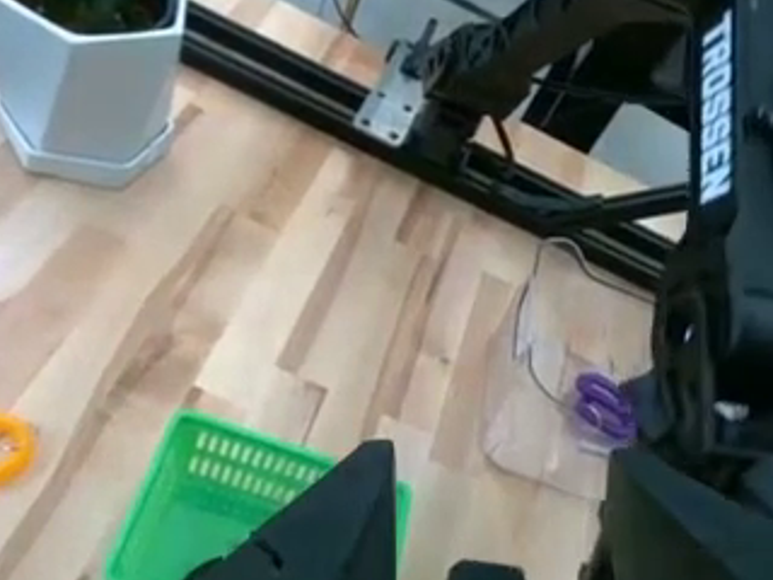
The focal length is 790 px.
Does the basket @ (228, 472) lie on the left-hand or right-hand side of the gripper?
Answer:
Left.
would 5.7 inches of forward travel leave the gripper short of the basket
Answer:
Yes.
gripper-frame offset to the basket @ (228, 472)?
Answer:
5.9 inches to the left / 7.8 inches down / 13.9 inches forward.
